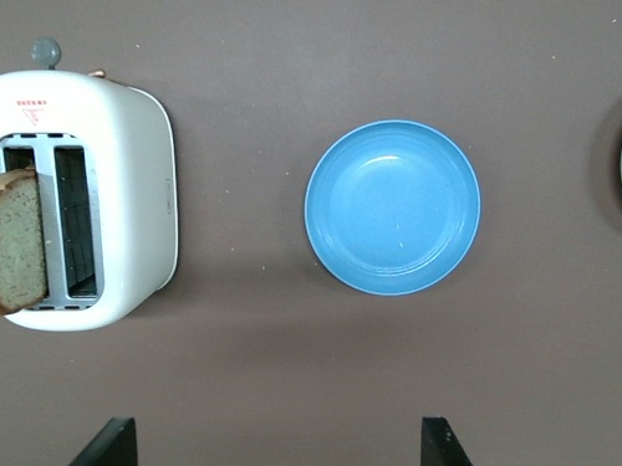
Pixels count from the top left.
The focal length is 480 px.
Q1. How far away from the viewer does the spot at (551,180) sit?
A1. Relative to the camera, the spot at (551,180) sits at a depth of 56 cm.

Q2. How far are the spot at (551,180) and the spot at (241,21) from each other?
A2. The actual distance between the spot at (551,180) and the spot at (241,21) is close to 40 cm.

Q3. So how far is the spot at (49,158) from the spot at (434,351)?
A3. The spot at (434,351) lies at a distance from the spot at (49,158) of about 47 cm.

Q4. i need the depth for the spot at (494,49)
A4. From where the picture was taken, the spot at (494,49) is about 54 cm away.

Q5. Depth estimate for the spot at (222,97), please.
A5. Looking through the camera, the spot at (222,97) is about 54 cm away.

Q6. What is the Euclidean distance between the spot at (222,97) and the spot at (494,49)?
A6. The straight-line distance between the spot at (222,97) and the spot at (494,49) is 31 cm.

Q7. The spot at (424,5) closer than 90 cm to the lens?
A7. yep

Q8. Camera distance of the spot at (241,21)?
A8. Relative to the camera, the spot at (241,21) sits at a depth of 53 cm.

